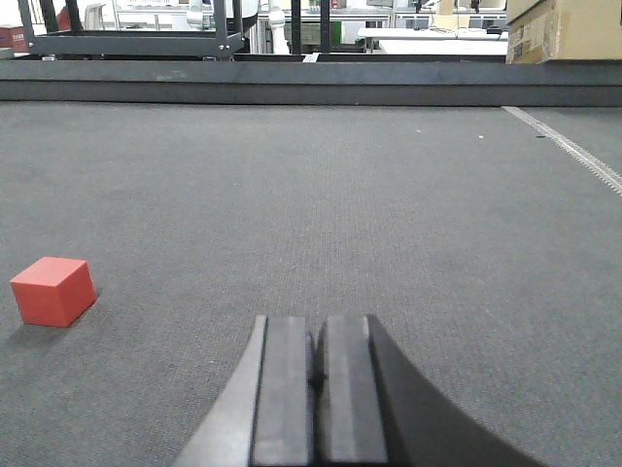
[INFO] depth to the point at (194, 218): 19.2 inches
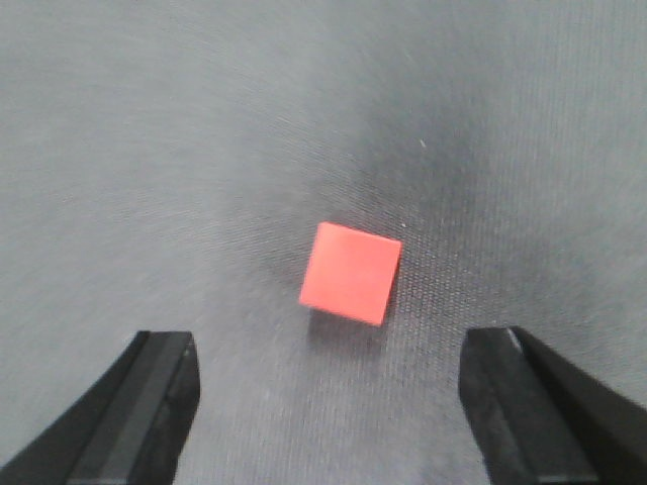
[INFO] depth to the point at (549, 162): 9.2 inches
